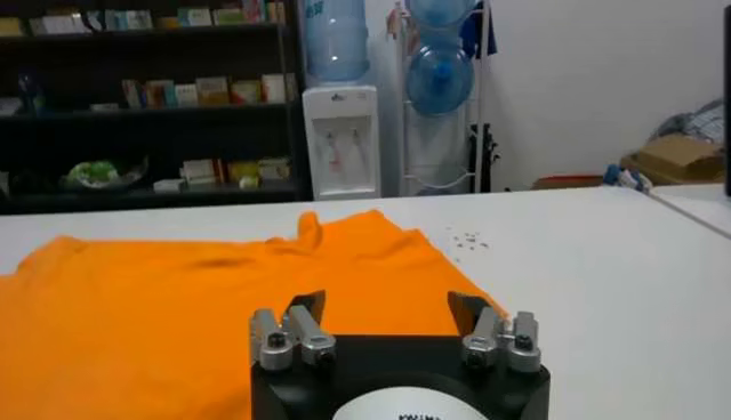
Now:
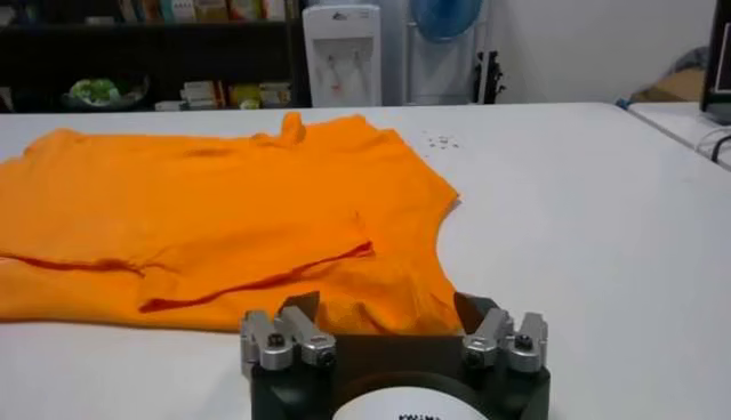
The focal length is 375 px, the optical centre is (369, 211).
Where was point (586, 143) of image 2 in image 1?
[621, 237]
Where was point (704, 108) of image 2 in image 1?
[728, 192]
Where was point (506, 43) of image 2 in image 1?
[497, 115]
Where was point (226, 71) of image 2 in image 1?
[226, 150]
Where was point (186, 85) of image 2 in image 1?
[185, 163]
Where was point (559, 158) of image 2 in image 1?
[598, 257]
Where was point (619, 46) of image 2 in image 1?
[603, 115]
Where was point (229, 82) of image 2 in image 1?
[228, 160]
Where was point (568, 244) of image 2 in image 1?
[649, 382]
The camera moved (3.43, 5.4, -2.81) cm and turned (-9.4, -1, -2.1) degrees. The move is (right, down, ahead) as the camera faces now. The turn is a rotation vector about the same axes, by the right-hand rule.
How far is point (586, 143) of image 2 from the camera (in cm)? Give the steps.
In image 1: (621, 237)
Lens distortion: small
Corrected for the turn = (621, 237) rotated by (9.4, 1, 2.1) degrees = (631, 185)
Disparity in x = 631 - 586 = 45 px
Pixels from centre = 631 - 369 = 262 px
Depth = (focal length * move right - pixels from centre * move ahead) / disparity = (375 * 3.43 - 262 * (-2.81)) / 45 = (1286.25 - (-736.22)) / 45 = 2022.47 / 45 = 44.9 cm
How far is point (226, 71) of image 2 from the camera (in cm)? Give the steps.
In image 1: (226, 150)
Lens distortion: small
Corrected for the turn = (226, 150) rotated by (9.4, 1, 2.1) degrees = (231, 80)
Disparity in y = 80 - 71 = 9 px, too small to triangulate
Estimated depth: about 187.1 cm
